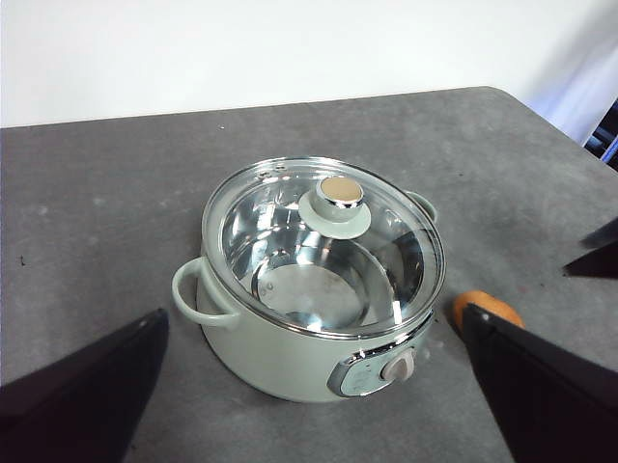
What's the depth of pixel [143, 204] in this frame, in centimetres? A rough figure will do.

60

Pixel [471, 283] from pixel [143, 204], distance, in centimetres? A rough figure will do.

47

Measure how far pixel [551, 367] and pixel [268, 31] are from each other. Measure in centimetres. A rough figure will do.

78

